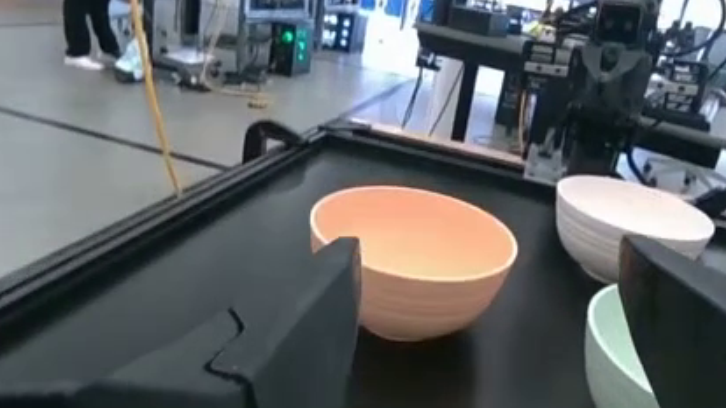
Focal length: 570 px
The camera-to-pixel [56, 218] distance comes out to 2.223 m.
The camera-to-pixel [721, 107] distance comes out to 1.280 m.
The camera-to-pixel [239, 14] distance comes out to 4.272 m.
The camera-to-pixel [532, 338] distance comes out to 0.432 m.
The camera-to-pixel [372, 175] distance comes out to 0.714 m.
